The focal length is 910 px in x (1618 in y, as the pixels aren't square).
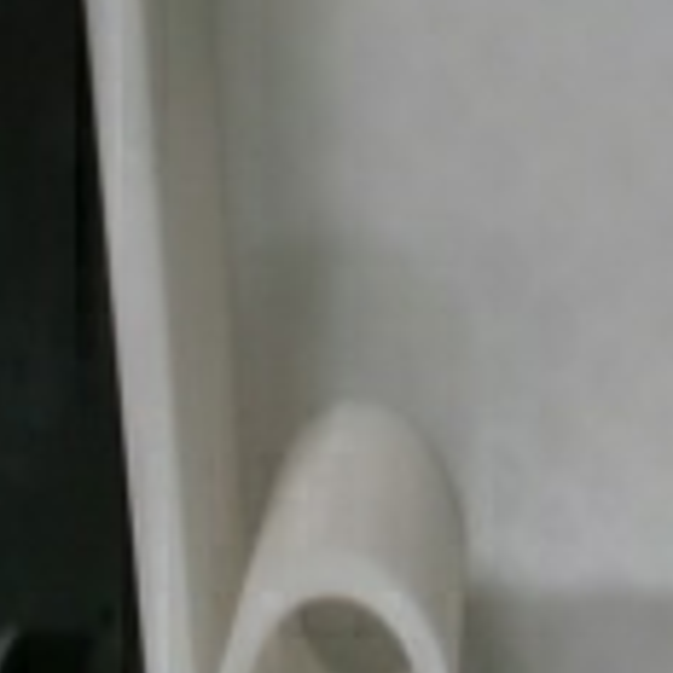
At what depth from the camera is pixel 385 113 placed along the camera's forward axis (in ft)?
0.436

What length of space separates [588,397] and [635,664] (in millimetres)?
28

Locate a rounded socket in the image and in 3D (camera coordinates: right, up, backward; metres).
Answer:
(339, 646), at (0.001, -0.028, -0.150)

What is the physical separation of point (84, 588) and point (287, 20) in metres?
0.067

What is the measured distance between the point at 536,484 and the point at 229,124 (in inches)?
2.22

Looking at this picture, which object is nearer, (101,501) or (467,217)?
(467,217)

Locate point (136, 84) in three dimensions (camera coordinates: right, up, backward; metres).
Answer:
(-0.023, 0.017, -0.109)

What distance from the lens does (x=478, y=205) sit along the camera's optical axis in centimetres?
13.4

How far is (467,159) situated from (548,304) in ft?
0.058

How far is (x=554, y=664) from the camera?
0.148 meters

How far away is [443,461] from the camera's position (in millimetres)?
143

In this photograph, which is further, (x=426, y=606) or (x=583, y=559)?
(x=583, y=559)

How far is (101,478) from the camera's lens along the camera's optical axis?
0.157 meters

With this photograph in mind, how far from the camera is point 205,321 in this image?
132 mm

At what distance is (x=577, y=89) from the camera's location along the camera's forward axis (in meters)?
0.128

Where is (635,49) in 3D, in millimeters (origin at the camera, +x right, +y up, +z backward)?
(42, 23, -125)

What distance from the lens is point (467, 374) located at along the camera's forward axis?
140mm
